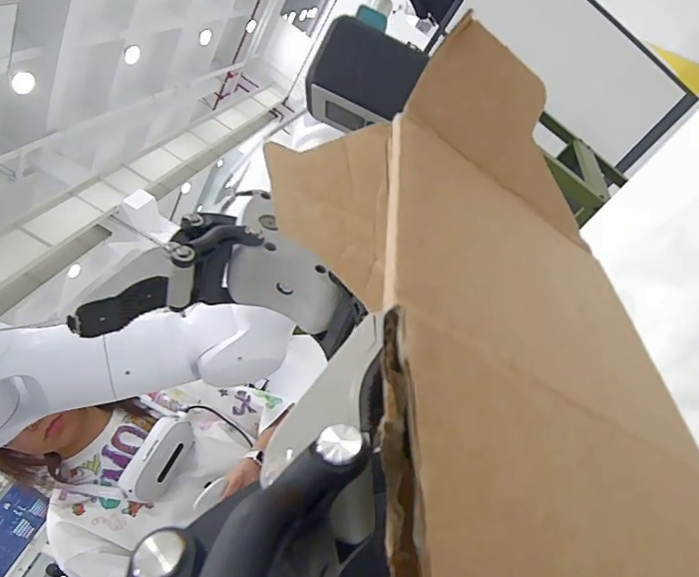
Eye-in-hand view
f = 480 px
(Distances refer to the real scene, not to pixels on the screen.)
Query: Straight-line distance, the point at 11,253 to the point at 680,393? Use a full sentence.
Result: Going straight from the point at 11,253 to the point at 680,393 covers 247.1 in.
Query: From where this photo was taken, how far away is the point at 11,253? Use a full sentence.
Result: The estimated depth of the point at 11,253 from the camera is 208.5 in.
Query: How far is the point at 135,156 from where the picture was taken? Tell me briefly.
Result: The point at 135,156 is at a depth of 254.9 in.
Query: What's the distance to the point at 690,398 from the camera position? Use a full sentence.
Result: Seen from the camera, the point at 690,398 lies at a depth of 10.7 in.
